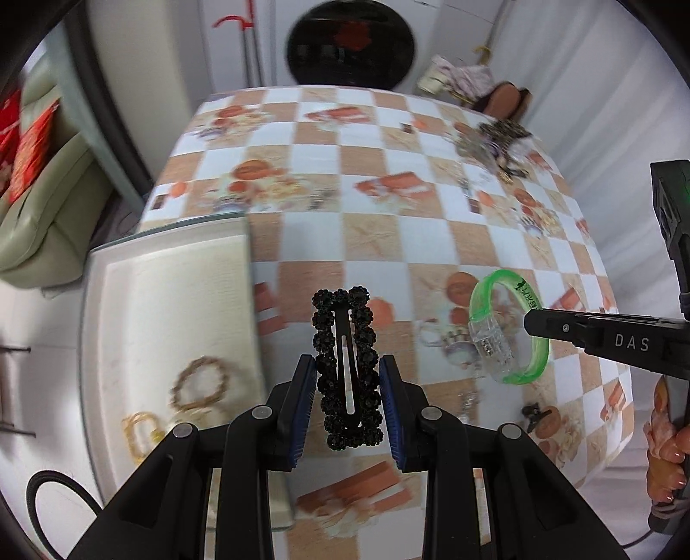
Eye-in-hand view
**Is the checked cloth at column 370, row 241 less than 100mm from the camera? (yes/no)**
no

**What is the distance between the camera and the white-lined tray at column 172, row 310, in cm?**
Its depth is about 22.4cm.

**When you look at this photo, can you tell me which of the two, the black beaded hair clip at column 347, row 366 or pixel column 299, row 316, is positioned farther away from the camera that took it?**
Probably pixel column 299, row 316.

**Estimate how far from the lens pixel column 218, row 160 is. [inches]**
Pixel column 218, row 160 sits about 12.0in away.

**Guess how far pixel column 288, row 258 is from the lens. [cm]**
Approximately 26.5cm.

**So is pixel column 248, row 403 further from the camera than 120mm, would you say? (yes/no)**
yes

